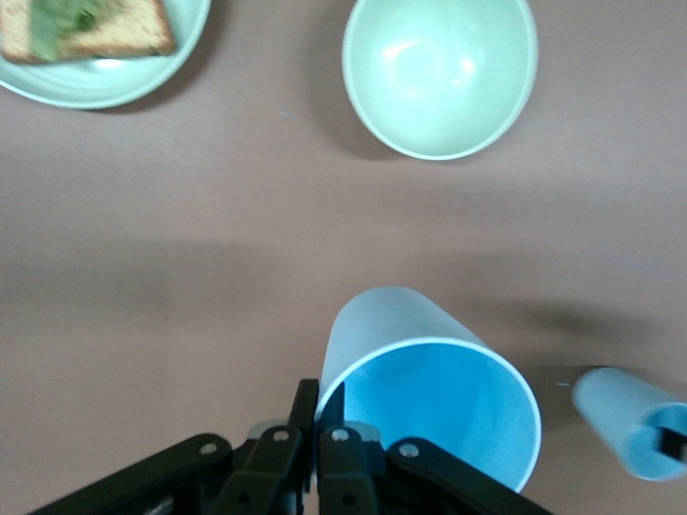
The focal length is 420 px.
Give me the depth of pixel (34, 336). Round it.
14 inches
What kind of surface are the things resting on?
A plain greyish-brown surface
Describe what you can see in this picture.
A black gripper is at the rim of a light blue cup, with a smaller blue cylindrical object to the right, a pale green bowl above, and a plate holding bread with something green and leafy on it at the top left.
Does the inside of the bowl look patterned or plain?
The inside of the bowl looks plain and smooth, with shiny reflections of light.
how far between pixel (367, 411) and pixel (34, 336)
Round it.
13 inches
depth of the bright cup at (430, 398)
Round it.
8 inches
